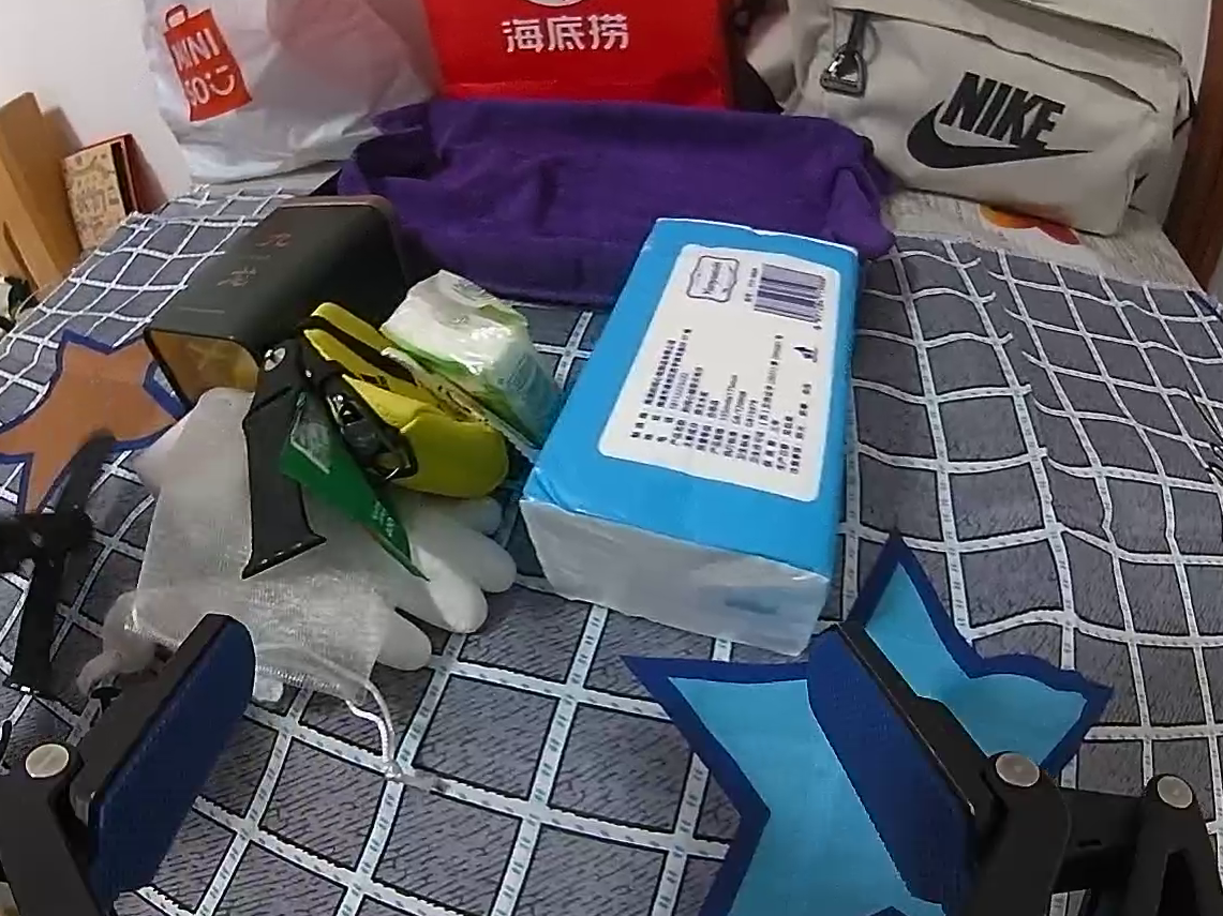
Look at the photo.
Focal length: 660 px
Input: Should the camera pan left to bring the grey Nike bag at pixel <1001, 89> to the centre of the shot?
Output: no
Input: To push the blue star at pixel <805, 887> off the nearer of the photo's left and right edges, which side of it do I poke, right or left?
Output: left
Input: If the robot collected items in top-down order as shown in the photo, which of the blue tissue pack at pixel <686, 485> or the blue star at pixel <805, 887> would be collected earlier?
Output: the blue tissue pack
